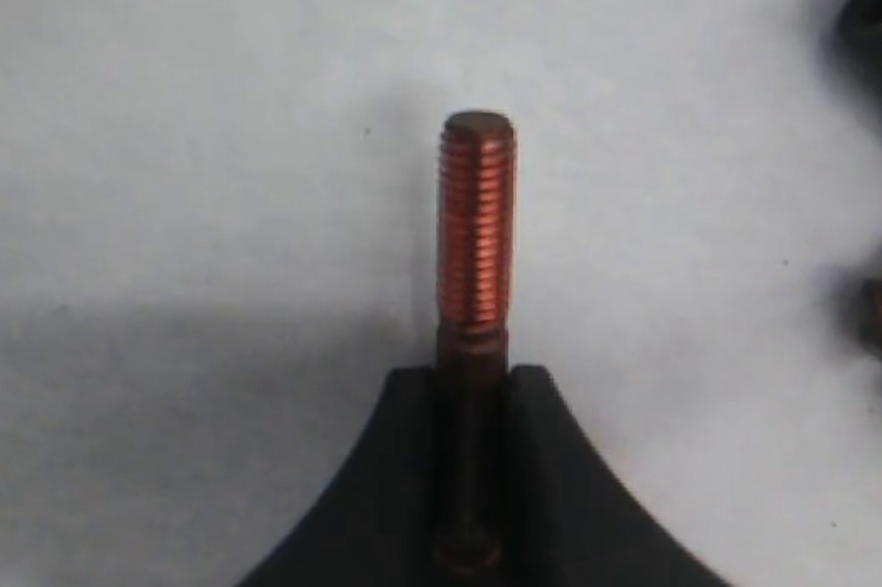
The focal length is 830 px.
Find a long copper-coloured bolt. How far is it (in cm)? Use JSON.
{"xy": [478, 148], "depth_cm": 9.5}
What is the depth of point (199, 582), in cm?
12.9
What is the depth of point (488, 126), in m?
0.096
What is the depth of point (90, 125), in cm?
11.2
